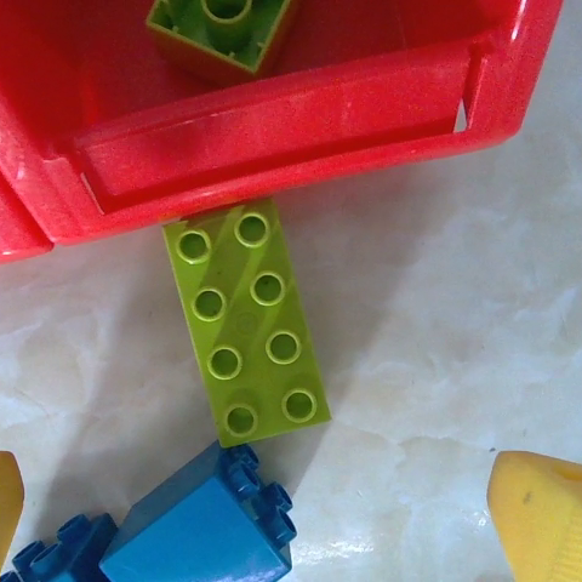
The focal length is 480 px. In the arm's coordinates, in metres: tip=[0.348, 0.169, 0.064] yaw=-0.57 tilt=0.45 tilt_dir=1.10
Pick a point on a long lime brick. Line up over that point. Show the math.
Long lime brick: at (246, 321)
Where the gripper would land: (261, 425)
Error right in the image ≈ -0.004 m
Error up in the image ≈ 0.028 m
Image right, in the arm's axes = (cos(yaw), sin(yaw)) = (cos(-0.57), sin(-0.57)) = (0.842, -0.540)
Image up, in the arm's axes = (-sin(yaw), cos(yaw)) = (0.540, 0.842)
Move = error right × image right + error up × image up = -0.004 × (0.842, -0.540) + 0.028 × (0.540, 0.842) = (0.012, 0.026) m
Target = tip + move = (0.348, 0.169) + (0.012, 0.026) = (0.360, 0.195) m
Distance to move = √(0.012² + 0.026²) = 0.029 m
Already lined up (within 0.02 m)? 0.029 ≥ 0.02, so no
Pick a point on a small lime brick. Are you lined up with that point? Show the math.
Small lime brick: at (221, 30)
Where the gripper would land: (261, 425)
Error right in the image ≈ -0.011 m
Error up in the image ≈ 0.104 m
Image right, in the arm's axes = (cos(yaw), sin(yaw)) = (cos(-0.57), sin(-0.57)) = (0.842, -0.540)
Image up, in the arm's axes = (-sin(yaw), cos(yaw)) = (0.540, 0.842)
Move = error right × image right + error up × image up = -0.011 × (0.842, -0.540) + 0.104 × (0.540, 0.842) = (0.047, 0.094) m
Target = tip + move = (0.348, 0.169) + (0.047, 0.094) = (0.395, 0.263) m
Distance to move = √(0.047² + 0.094²) = 0.105 m
Lined up (within 0.02 m)? 0.105 ≥ 0.02, so no
